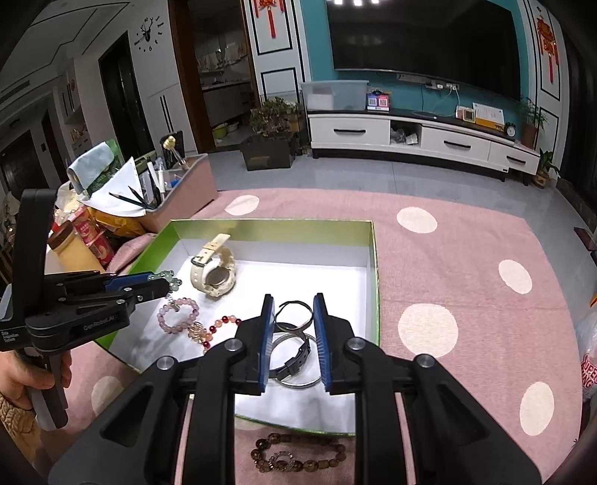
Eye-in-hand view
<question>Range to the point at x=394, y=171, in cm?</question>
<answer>146.8 centimetres</answer>
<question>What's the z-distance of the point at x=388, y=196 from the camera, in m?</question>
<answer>0.401 metres</answer>
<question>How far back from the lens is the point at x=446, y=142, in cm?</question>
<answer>128.9 centimetres</answer>
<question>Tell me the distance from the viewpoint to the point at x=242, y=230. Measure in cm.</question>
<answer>28.2 centimetres</answer>
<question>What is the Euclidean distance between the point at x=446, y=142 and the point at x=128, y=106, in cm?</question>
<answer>427.9 centimetres</answer>
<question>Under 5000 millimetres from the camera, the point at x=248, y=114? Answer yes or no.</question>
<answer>yes</answer>
